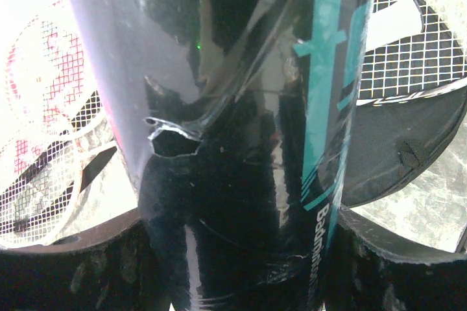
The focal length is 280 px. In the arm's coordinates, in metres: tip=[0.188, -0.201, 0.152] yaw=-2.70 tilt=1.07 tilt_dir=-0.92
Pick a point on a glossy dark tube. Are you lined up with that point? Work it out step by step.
Glossy dark tube: pixel (227, 74)
Going straight down, the gripper lands at: (305, 194)
Offset right in the picture ≈ 0.037 m, after correcting for the viewing angle (in raw pixels, the point is left of the landing spot)
Offset up in the picture ≈ 0.017 m
Picture right, in the arm's axes = (cos(yaw), sin(yaw)) = (cos(-2.70), sin(-2.70)) = (-0.904, -0.427)
Picture up, in the arm's axes = (-sin(yaw), cos(yaw)) = (0.427, -0.904)
Move = offset right × picture right + offset up × picture up = 0.037 × (-0.904, -0.427) + 0.017 × (0.427, -0.904) = (-0.026, -0.031) m
Target = tip + move = (0.188, -0.201) + (-0.026, -0.031) = (0.162, -0.232) m
Distance to move = √((-0.026)² + (-0.031)²) = 0.040 m
Lined up (within 0.02 m)? 0.040 ≥ 0.02, so no
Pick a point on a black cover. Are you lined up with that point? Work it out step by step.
Black cover: pixel (403, 132)
Going straight down, the gripper lands at: (305, 194)
Offset right in the picture ≈ 0.089 m
Offset up in the picture ≈ 0.052 m
Picture right, in the arm's axes = (cos(yaw), sin(yaw)) = (cos(-2.70), sin(-2.70)) = (-0.904, -0.427)
Picture up, in the arm's axes = (-sin(yaw), cos(yaw)) = (0.427, -0.904)
Move = offset right × picture right + offset up × picture up = 0.089 × (-0.904, -0.427) + 0.052 × (0.427, -0.904) = (-0.058, -0.085) m
Target = tip + move = (0.188, -0.201) + (-0.058, -0.085) = (0.130, -0.286) m
Distance to move = √((-0.058)² + (-0.085)²) = 0.103 m
Lined up (within 0.02 m)? 0.103 ≥ 0.02, so no
